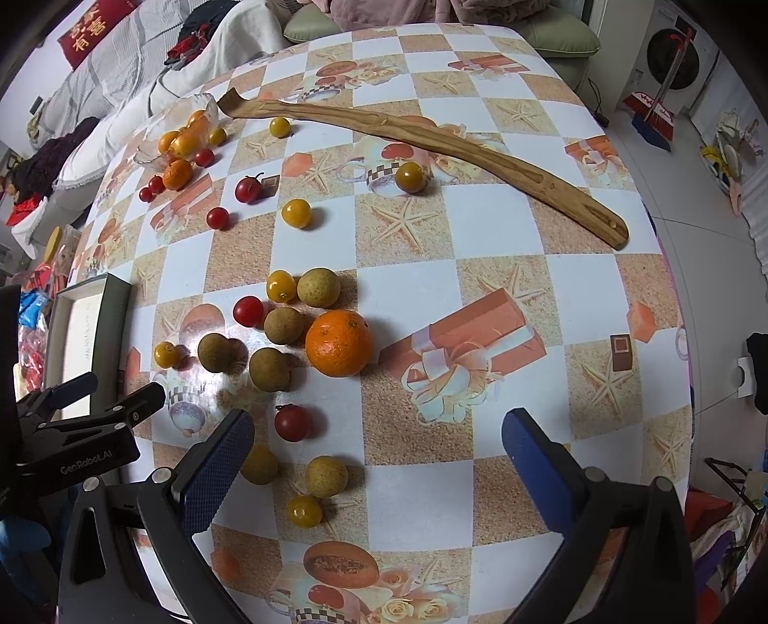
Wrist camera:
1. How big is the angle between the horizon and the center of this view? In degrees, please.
roughly 73°
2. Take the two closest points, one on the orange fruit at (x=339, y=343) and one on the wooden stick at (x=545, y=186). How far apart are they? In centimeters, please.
roughly 14.3 centimetres
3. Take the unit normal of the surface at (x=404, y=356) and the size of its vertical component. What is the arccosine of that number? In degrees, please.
roughly 0°
